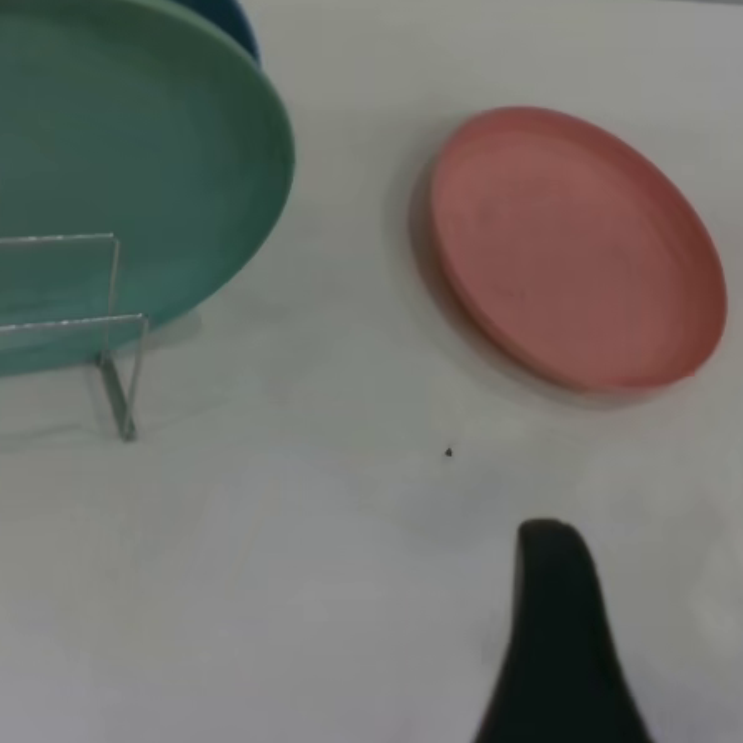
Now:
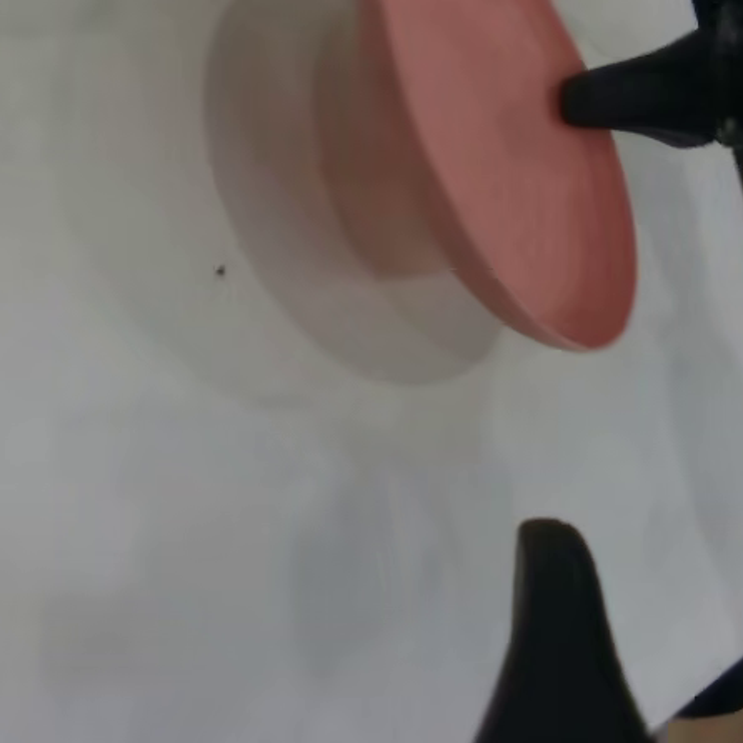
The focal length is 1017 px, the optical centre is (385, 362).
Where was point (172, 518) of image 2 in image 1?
[431, 656]
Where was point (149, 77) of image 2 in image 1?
[373, 330]
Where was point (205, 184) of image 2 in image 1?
[425, 397]
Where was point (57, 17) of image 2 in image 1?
[305, 304]
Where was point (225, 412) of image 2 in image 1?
[464, 568]
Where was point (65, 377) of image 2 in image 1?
[336, 553]
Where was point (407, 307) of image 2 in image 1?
[616, 467]
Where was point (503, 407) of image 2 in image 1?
[731, 543]
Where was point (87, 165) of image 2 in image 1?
[336, 400]
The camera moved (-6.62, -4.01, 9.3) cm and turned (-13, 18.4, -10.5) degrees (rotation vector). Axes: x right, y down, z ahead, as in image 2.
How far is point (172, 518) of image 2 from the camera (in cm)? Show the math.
Same point in image 1: (431, 656)
Lens distortion: small
With the camera's turn undone = (431, 656) rotated by (13, -18.4, 10.5) degrees = (68, 397)
Parallax in y = 397 - 518 = -121 px
Pixels from centre = 397 - 362 = 35 px
Depth = (focal length × move down - pixels from centre × move ahead) / parallax = (1017 × (-4.01) - 35 × 9.3) / (-121) = (-4078.17 - 325.5) / (-121) = -4403.67 / (-121) = 36.4 cm
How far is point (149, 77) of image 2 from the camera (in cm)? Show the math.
Same point in image 1: (373, 330)
Lens distortion: small
With the camera's turn undone = (373, 330) rotated by (13, -18.4, 10.5) degrees = (57, 50)
Parallax in x = 57 - 149 = -92 px
Pixels from centre = 57 - 385 = -328 px
Depth = (focal length × move right - pixels from centre × move ahead) / parallax = (1017 × (-6.62) - (-328) × 9.3) / (-92) = (-6732.54 - (-3050.4)) / (-92) = -3682.14 / (-92) = 40.0 cm
